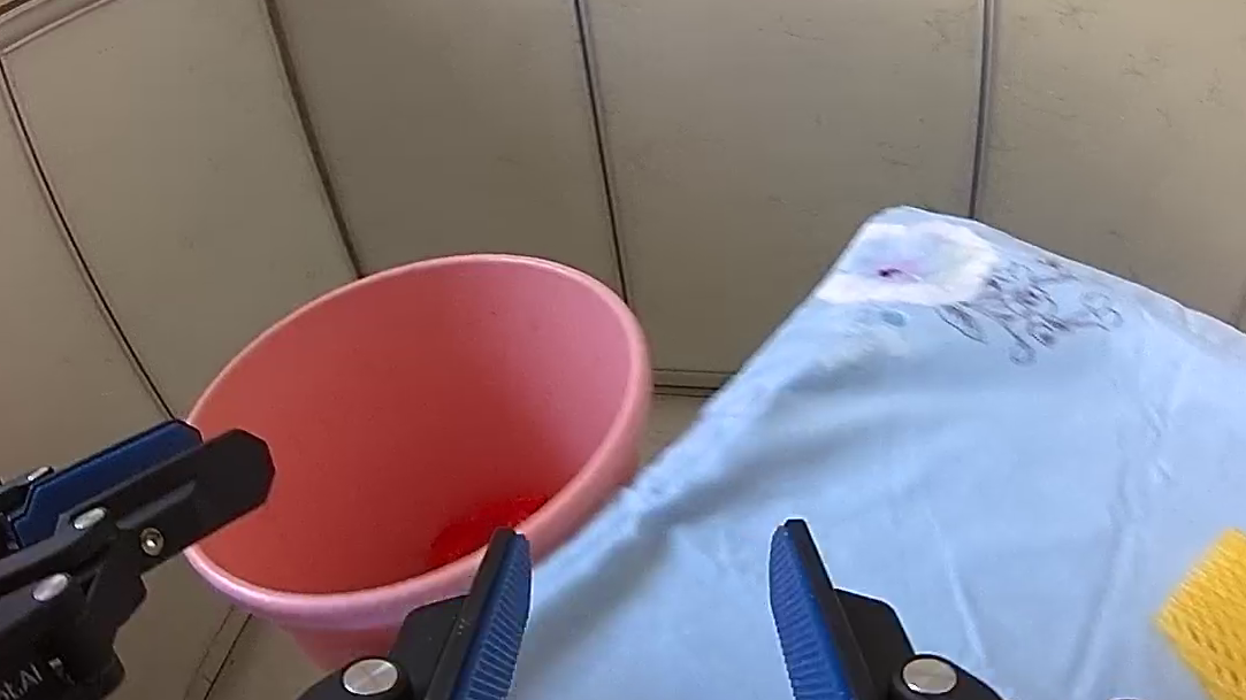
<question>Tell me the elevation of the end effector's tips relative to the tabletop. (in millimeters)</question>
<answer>approx. 86 mm</answer>
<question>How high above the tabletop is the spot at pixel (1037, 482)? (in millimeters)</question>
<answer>approx. 0 mm</answer>
